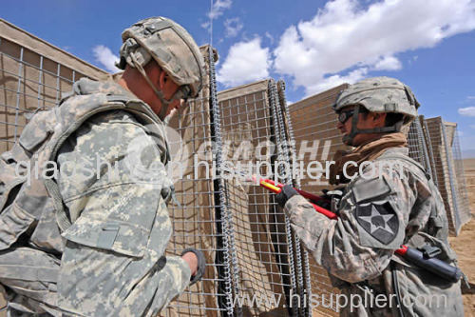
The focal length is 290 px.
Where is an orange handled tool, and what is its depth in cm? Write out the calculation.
Location: (401, 251)
Endpoints: (253, 177), (458, 278)
Size in pixels = √((458 - 253)² + (278 - 177)²) = 229 px
Physical size ≈ 75.4 cm
Distance = focal length · physical size / size in pixels = 290 · 75.4 / 229 = 95.5 cm
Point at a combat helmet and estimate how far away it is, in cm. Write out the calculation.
Location: (164, 54)
Endpoints: (128, 28), (202, 84)
Size in pixels = √((202 - 128)² + (84 - 28)²) = 93 px
Physical size ≈ 27.6 cm
Distance = focal length · physical size / size in pixels = 290 · 27.6 / 93 = 86.1 cm
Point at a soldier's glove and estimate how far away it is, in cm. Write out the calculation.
Location: (199, 265)
Endpoints: (193, 247), (199, 280)
Size in pixels = √((199 - 193)² + (280 - 247)²) = 34 px
Physical size ≈ 9.5 cm
Distance = focal length · physical size / size in pixels = 290 · 9.5 / 34 = 81.0 cm
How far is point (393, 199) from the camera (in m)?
0.917
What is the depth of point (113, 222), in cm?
61.2
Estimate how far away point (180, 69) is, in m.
0.857
